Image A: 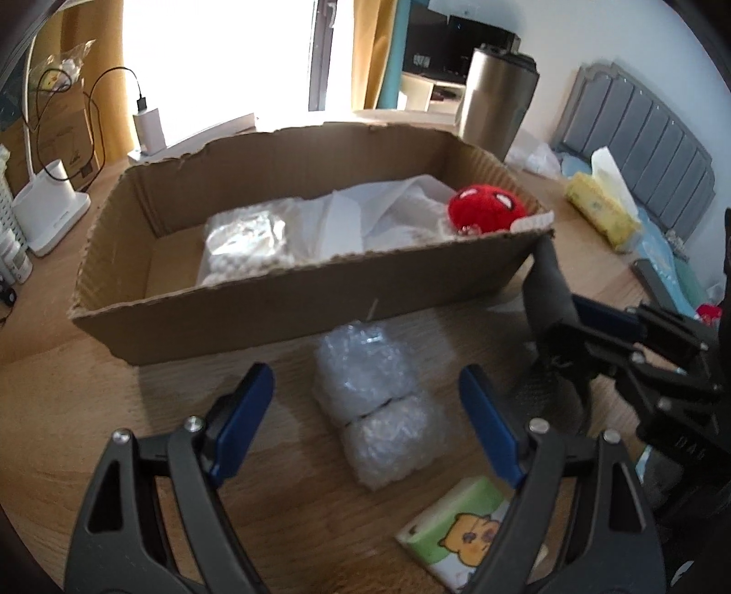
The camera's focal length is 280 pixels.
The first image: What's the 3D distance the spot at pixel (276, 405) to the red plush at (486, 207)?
I'd say 0.158 m.

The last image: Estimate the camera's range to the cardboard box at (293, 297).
Looks like 0.106 m.

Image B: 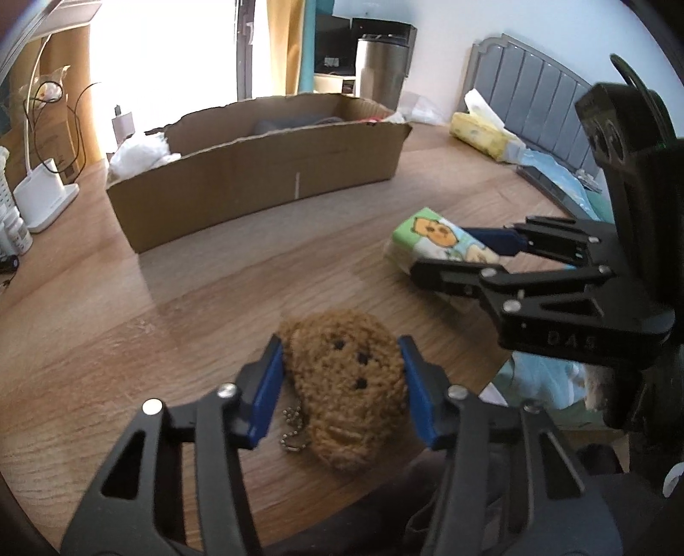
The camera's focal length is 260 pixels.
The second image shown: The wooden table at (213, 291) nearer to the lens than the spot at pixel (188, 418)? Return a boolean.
False

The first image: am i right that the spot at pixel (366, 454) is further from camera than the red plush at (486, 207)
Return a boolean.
False

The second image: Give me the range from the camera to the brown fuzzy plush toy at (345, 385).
Estimated at 0.094 m.

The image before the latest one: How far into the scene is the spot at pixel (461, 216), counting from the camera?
Close to 0.159 m.

